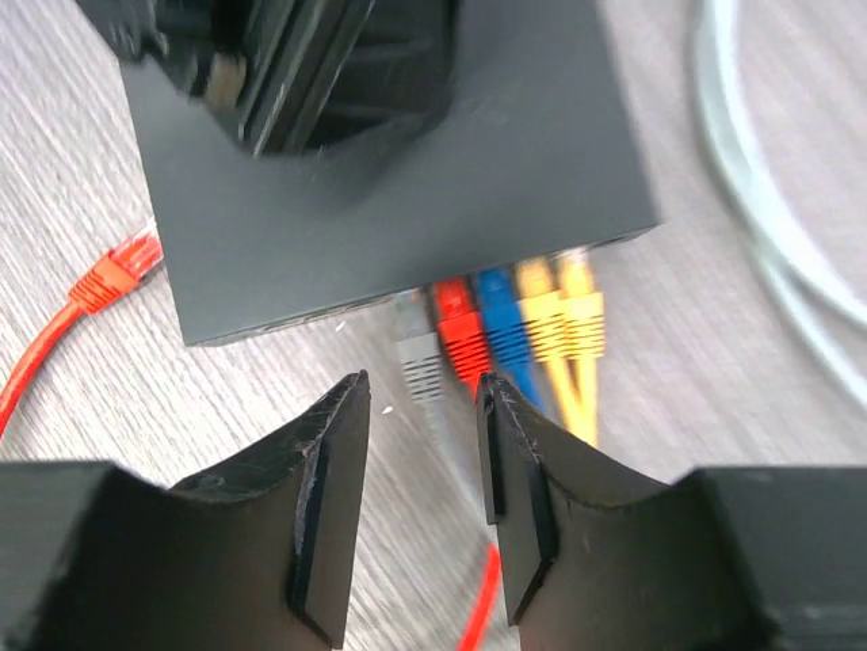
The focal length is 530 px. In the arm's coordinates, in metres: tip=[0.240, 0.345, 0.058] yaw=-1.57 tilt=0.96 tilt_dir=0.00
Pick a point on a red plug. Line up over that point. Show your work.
Red plug: pixel (458, 324)
Going straight down, the gripper lands at: (427, 385)
Gap right in the picture ≈ 0.011 m
Gap up in the picture ≈ 0.020 m
Picture right, in the arm's axes = (cos(yaw), sin(yaw)) = (cos(-1.57), sin(-1.57)) = (0.001, -1.000)
Picture up, in the arm's axes = (-sin(yaw), cos(yaw)) = (1.000, 0.001)
Move = gap right * picture right + gap up * picture up = 0.011 * (0.001, -1.000) + 0.020 * (1.000, 0.001) = (0.020, -0.011) m
Target = tip + move = (0.240, 0.345) + (0.020, -0.011) = (0.260, 0.334) m
Distance to move = sqrt(0.020^2 + (-0.011)^2) = 0.023 m
Lined up to begin with (within 0.02 m)? 0.023 >= 0.02, so no
